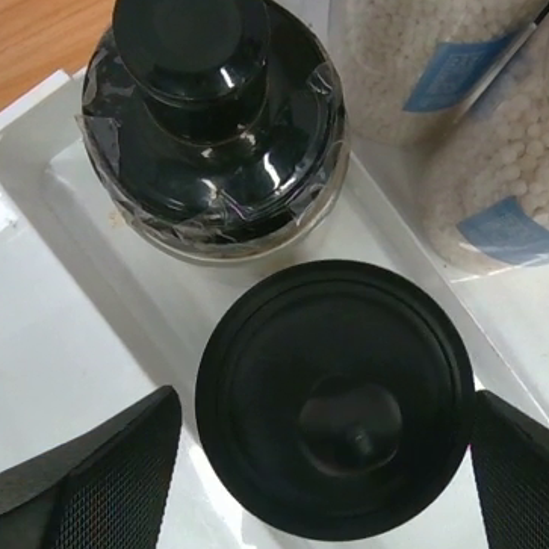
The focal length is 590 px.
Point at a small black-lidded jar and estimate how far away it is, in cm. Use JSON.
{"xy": [215, 133], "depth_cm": 11.2}
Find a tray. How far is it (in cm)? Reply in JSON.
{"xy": [6, 315], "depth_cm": 23.2}
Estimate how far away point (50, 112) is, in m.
0.202
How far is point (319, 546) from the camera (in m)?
0.238
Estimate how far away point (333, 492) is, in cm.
12.8
